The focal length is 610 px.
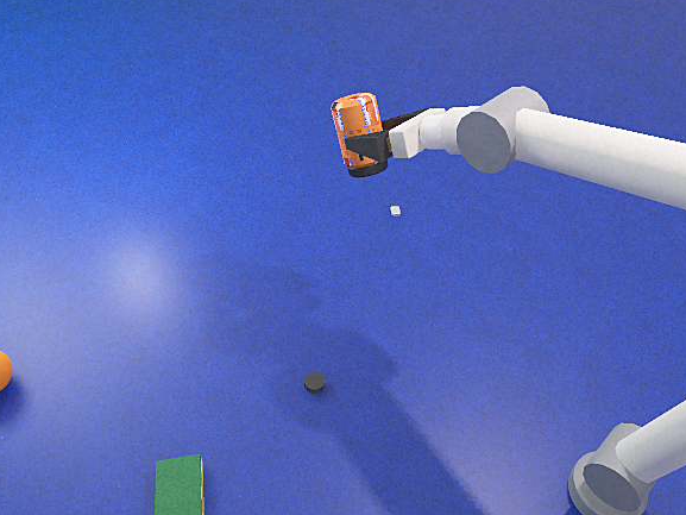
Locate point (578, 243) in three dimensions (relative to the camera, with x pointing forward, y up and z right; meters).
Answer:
(1.248, 0.030, 0.487)

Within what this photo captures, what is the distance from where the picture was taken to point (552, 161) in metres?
0.657

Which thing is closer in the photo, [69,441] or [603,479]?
[603,479]

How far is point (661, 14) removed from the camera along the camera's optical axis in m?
2.029

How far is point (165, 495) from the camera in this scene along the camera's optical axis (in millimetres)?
839

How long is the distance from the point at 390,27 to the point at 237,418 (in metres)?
1.392

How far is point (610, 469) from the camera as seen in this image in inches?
30.68

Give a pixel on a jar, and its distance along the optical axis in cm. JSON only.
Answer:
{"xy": [357, 123], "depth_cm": 83.8}

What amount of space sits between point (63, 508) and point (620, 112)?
1538 mm

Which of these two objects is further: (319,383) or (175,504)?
(319,383)

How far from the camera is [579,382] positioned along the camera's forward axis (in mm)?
1015

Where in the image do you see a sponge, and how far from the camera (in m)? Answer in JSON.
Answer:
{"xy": [178, 495], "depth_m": 0.839}

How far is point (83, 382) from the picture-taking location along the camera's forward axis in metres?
0.988

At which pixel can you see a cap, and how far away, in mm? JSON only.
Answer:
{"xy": [314, 382], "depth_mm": 986}

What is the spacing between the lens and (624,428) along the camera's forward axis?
2.716ft

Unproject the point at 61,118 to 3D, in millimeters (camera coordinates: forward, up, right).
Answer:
(1498, 344, -696)

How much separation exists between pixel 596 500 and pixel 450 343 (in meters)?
0.333

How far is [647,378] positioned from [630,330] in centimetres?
10.3

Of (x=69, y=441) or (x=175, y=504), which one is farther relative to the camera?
(x=69, y=441)

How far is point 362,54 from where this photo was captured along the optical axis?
1.773 meters
